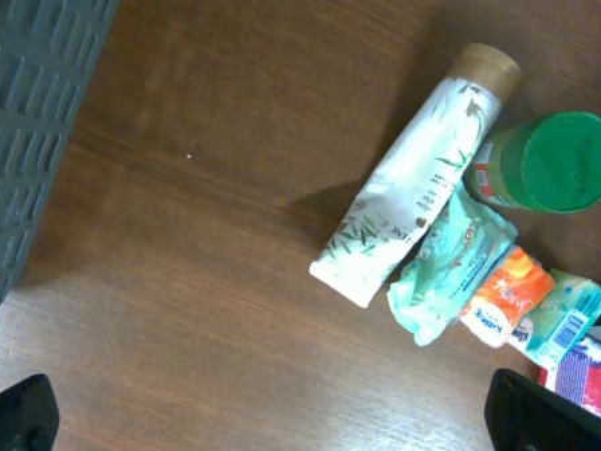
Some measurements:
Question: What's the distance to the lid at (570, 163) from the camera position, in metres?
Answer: 0.280 m

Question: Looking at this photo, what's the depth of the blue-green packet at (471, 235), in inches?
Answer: 13.0 in

